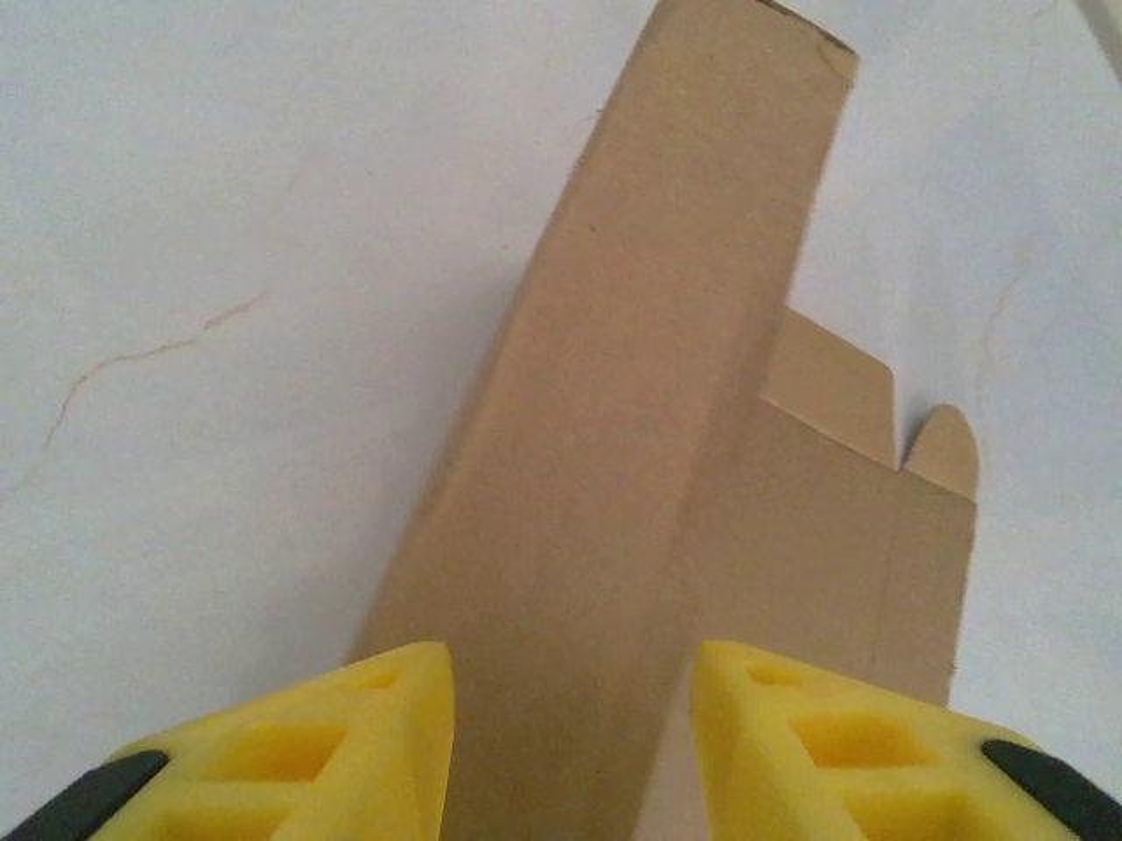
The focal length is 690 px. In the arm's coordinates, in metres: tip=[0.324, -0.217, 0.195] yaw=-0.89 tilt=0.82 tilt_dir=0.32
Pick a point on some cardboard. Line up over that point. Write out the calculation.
Cardboard: pixel (570, 552)
Going straight down, the gripper lands at: (525, 669)
Error right in the image ≈ 0.007 m
Error up in the image ≈ 0.020 m
Image right, in the arm's axes = (cos(yaw), sin(yaw)) = (cos(-0.89), sin(-0.89)) = (0.629, -0.777)
Image up, in the arm's axes = (-sin(yaw), cos(yaw)) = (0.777, 0.629)
Move = error right × image right + error up × image up = 0.007 × (0.629, -0.777) + 0.020 × (0.777, 0.629) = (0.020, 0.007) m
Goal = tip + move = (0.324, -0.217) + (0.020, 0.007) = (0.344, -0.210) m
Length of the move = √(0.020² + 0.007²) = 0.021 m
Lined up already (within 0.02 m)? 0.021 ≥ 0.02, so no
